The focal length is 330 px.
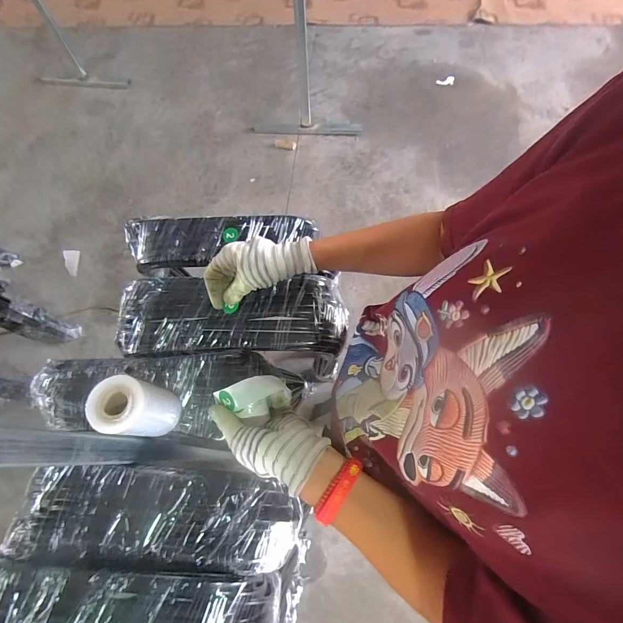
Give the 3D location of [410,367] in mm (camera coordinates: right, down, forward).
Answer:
(85, 49, 278)

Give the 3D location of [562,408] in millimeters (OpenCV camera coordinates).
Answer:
(121, 47, 154)

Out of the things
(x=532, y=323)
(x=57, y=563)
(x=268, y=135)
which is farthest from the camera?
(x=268, y=135)

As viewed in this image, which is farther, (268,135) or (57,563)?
(268,135)

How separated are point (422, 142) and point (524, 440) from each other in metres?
1.991

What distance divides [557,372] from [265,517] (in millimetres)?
345

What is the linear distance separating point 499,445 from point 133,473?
407 mm

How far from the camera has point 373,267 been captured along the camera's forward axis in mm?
413

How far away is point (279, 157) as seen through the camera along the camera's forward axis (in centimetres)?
185.7

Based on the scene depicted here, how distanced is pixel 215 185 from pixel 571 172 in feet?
5.985

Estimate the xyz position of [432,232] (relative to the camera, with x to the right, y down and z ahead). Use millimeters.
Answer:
(142, -91, 388)

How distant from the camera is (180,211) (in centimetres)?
183.2

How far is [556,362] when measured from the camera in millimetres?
164

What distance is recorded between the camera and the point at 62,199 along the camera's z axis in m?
1.769

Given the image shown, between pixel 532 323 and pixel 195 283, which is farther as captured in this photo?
pixel 195 283

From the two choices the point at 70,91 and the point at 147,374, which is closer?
the point at 147,374

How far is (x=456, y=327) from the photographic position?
0.224 meters

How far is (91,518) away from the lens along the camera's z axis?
368mm

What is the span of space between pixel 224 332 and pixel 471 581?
1.248ft

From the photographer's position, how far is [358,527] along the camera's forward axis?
10.79 inches

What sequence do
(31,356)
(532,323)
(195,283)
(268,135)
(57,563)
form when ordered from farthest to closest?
(268,135) > (31,356) > (195,283) > (57,563) > (532,323)

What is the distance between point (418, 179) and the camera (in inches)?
66.68

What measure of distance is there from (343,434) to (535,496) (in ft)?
0.688
